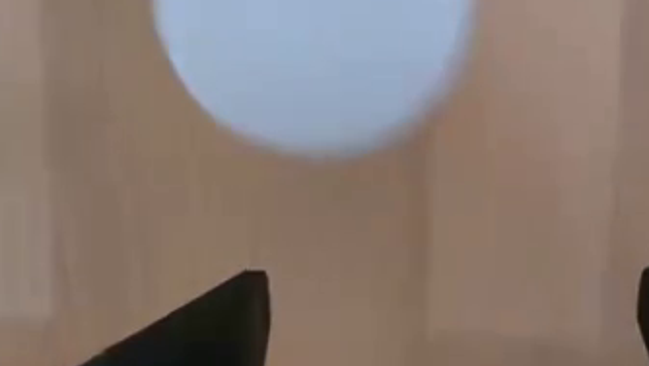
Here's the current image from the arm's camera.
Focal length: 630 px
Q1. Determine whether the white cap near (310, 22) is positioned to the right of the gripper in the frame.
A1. No

